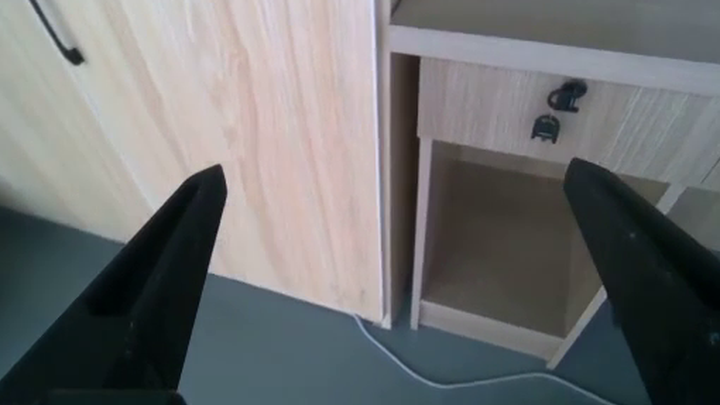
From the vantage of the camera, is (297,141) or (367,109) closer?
(367,109)

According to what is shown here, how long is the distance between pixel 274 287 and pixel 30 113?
1.726ft

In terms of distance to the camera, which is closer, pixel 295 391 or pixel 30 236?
pixel 295 391

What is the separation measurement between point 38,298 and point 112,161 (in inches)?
20.06

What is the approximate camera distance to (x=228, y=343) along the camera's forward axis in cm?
95.9

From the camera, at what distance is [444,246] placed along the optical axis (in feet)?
3.064

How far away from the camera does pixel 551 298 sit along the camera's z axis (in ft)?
2.821

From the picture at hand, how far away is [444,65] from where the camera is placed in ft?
1.465

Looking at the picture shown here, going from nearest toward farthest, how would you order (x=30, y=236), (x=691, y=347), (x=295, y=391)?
(x=691, y=347) → (x=295, y=391) → (x=30, y=236)

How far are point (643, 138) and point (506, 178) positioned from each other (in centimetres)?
57.7

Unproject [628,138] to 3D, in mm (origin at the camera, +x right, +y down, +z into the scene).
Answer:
(263, -62, 448)

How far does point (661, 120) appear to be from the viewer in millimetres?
424

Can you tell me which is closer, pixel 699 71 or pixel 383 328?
pixel 699 71

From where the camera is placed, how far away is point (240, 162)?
2.118ft

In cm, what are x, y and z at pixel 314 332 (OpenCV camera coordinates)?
(-9.6, 27.6, 96.6)

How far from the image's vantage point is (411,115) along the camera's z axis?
57.5 centimetres

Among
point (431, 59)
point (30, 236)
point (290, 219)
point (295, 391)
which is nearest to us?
point (431, 59)

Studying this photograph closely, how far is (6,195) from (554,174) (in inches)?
49.91

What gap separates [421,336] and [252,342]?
0.355 m

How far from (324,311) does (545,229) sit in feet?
1.622

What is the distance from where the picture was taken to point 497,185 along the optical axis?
3.308 ft

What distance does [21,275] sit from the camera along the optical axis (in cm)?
106.3

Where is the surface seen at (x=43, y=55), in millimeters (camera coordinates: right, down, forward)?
(-434, -201, 608)
